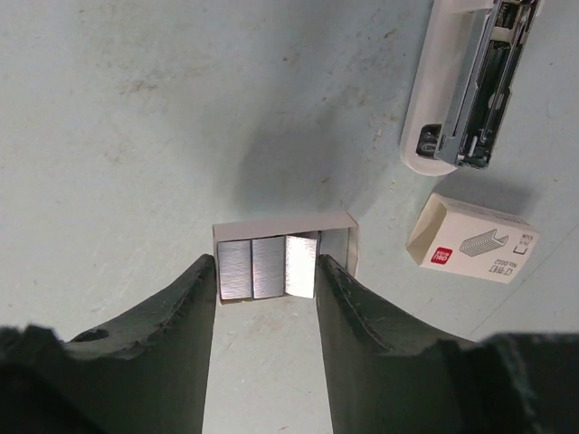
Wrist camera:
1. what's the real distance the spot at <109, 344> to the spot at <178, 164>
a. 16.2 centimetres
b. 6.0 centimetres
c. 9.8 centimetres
c.
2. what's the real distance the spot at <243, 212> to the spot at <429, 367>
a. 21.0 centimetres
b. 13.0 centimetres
b.
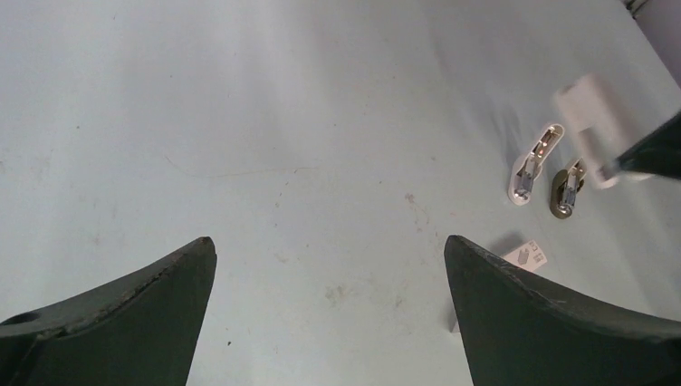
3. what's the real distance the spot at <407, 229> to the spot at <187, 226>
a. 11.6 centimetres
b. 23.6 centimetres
b.
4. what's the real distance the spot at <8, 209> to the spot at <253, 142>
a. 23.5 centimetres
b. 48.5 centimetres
a.
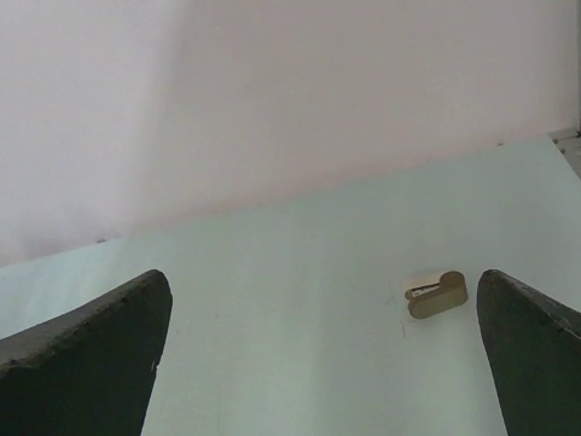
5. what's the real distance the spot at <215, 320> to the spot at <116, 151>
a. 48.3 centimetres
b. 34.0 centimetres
b.
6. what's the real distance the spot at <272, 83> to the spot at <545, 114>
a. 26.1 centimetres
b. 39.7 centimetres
b.
